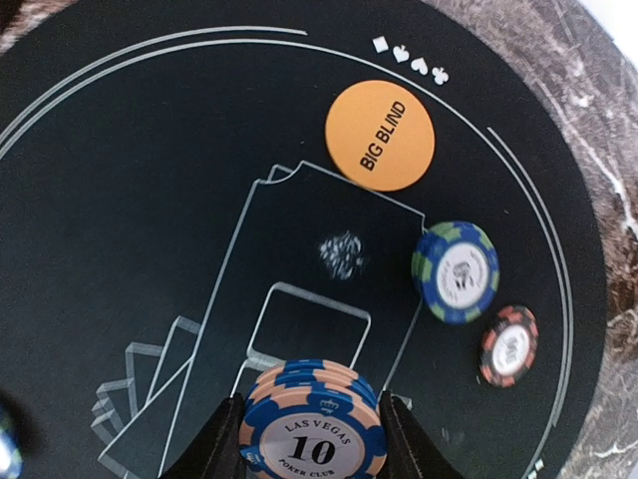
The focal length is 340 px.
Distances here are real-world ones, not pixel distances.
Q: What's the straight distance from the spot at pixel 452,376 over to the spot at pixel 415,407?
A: It's about 2.4 cm.
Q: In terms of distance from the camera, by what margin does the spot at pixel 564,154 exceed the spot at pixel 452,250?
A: Estimated 3.1 cm.
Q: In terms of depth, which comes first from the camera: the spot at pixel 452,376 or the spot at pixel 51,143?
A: It's the spot at pixel 51,143.
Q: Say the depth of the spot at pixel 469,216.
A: That's 14.9 cm.
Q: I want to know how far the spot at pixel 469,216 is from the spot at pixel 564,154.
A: Around 8.7 cm.
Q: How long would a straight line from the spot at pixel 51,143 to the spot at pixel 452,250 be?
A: I'd say 17.8 cm.
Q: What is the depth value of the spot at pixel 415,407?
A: That's 15.0 cm.
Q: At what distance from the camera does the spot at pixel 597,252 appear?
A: It's roughly 16.9 cm from the lens.
